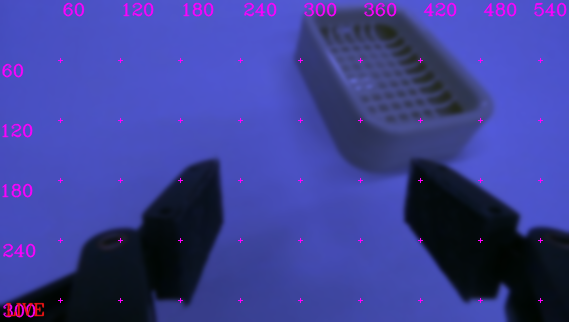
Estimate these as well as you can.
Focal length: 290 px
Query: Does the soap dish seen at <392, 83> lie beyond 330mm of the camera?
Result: nope
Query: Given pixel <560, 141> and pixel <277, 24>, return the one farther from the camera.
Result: pixel <277, 24>
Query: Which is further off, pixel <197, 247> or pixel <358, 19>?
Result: pixel <358, 19>
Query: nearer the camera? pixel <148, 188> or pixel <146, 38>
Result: pixel <148, 188>
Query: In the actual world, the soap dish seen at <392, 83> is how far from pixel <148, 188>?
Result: roughly 161mm
